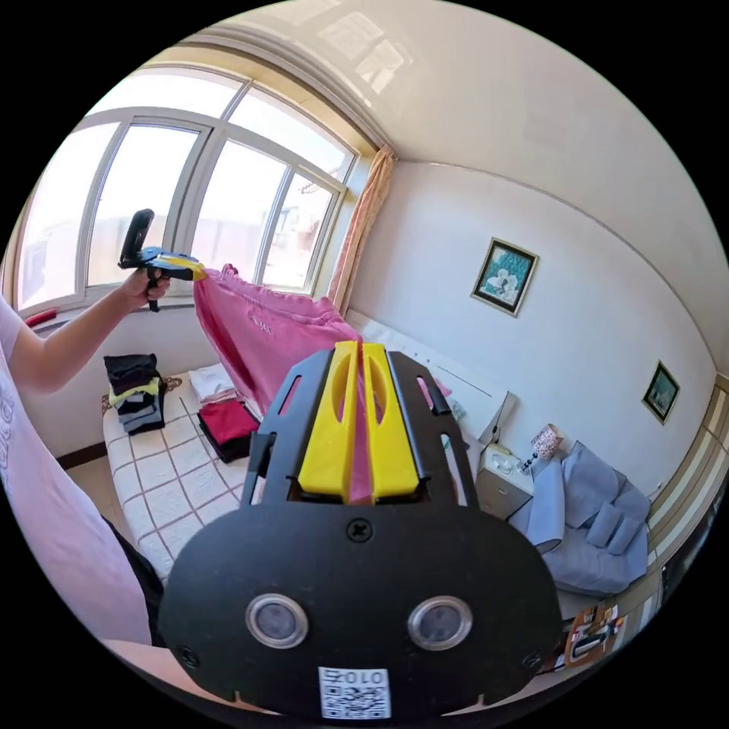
**Question:** Looking at this photo, what's the depth of point 329,213? Measure in feet.
**Answer:** 6.8

**Question:** Is point 398,263 nearer than 3 feet to the camera or not? Answer yes or no.
**Answer:** no

**Question:** What is the depth separation between point 484,227 and point 290,271, the farther of the two? Measure in feet.
**Answer:** 1.6

**Question:** How far is point 550,356 from where the picture was taken? Measure in feet.
**Answer:** 5.1

